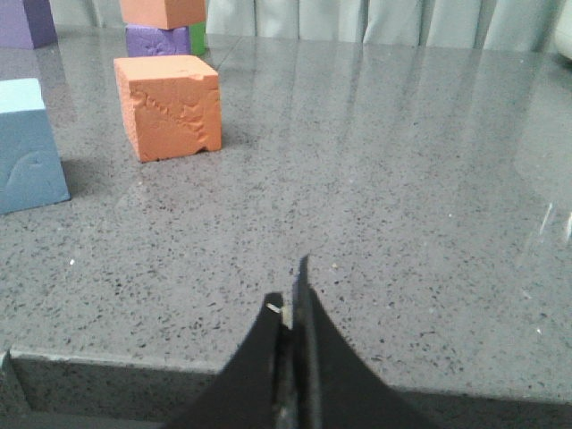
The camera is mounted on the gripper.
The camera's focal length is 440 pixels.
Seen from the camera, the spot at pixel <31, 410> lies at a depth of 0.190m.
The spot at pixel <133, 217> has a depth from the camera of 0.263m.
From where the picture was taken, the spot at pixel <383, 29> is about 0.699m away.
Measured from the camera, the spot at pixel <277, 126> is 0.396m away.
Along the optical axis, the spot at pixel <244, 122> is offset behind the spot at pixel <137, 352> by 0.218m.
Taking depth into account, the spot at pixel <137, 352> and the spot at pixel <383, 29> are 0.655m apart.
